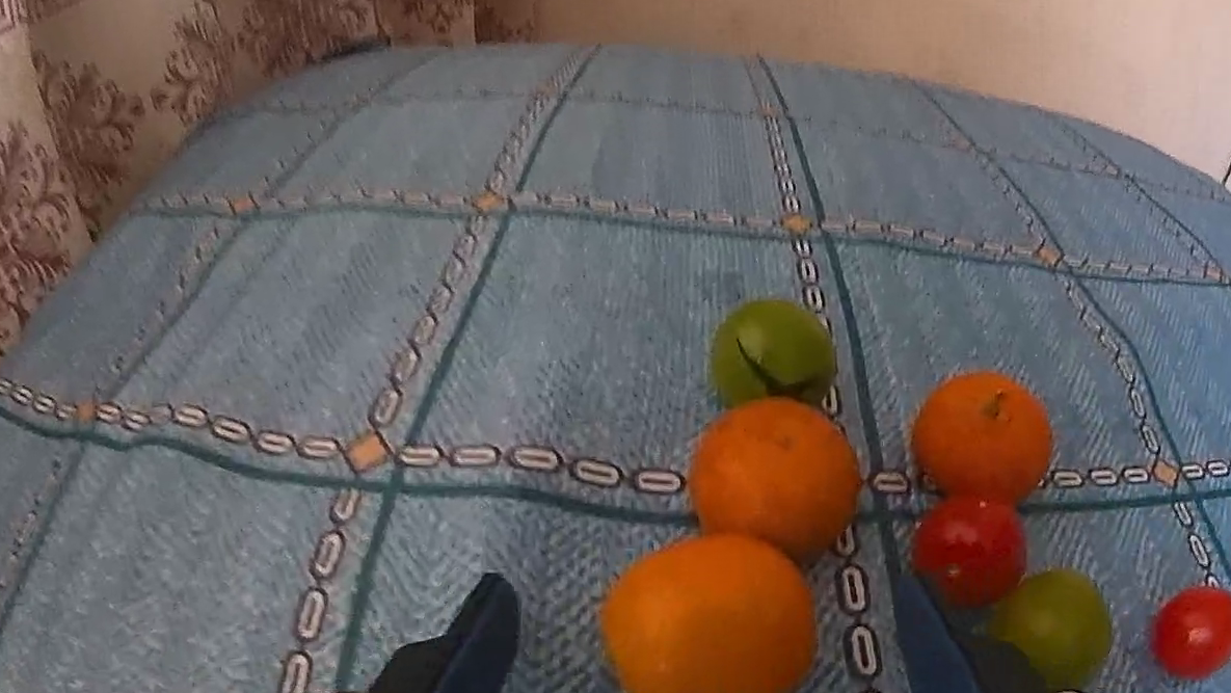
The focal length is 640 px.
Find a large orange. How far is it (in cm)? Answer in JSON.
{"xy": [711, 634], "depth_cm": 10.8}
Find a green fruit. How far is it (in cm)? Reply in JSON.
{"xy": [774, 348], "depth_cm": 16.5}
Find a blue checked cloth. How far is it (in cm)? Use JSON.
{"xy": [387, 348], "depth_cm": 17.9}
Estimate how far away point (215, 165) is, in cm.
25.3
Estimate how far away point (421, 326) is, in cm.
18.7
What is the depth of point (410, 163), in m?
0.26
